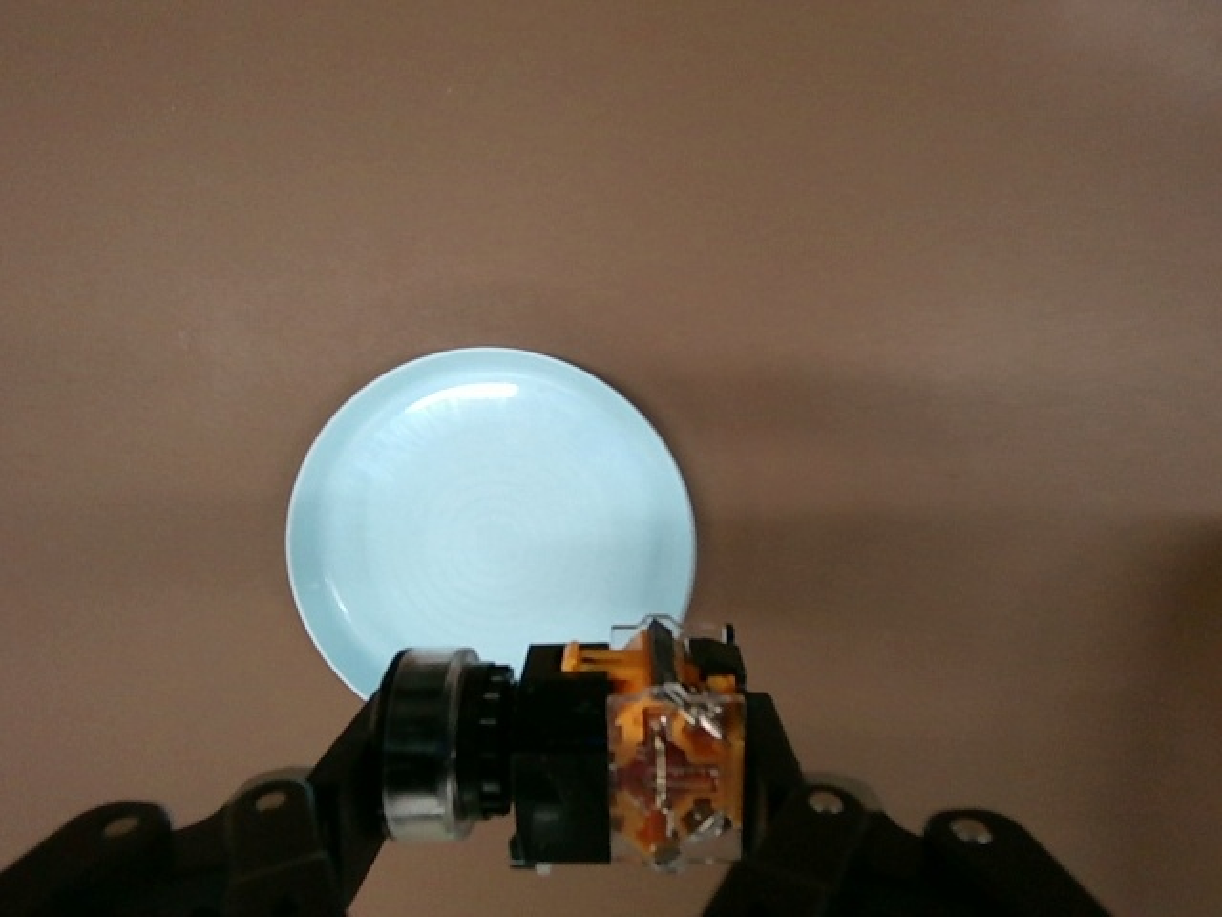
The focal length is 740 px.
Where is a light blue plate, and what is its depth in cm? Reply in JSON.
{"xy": [489, 505], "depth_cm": 34.7}
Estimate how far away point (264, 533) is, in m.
0.351
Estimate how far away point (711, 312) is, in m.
0.343
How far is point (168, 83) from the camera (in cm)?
32.3
